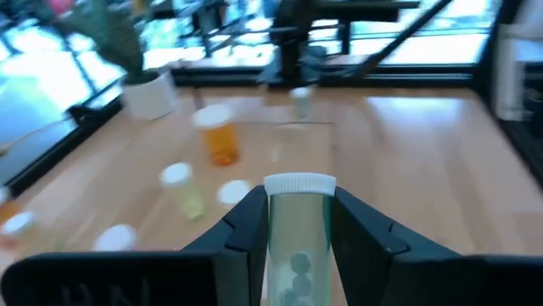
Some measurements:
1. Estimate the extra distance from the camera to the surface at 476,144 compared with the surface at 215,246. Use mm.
About 335 millimeters.
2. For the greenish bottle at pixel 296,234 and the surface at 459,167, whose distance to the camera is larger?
The surface at 459,167.
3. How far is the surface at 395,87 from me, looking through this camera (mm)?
About 542 millimeters.
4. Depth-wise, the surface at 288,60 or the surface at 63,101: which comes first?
The surface at 288,60.
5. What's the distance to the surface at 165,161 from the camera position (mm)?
About 446 millimeters.
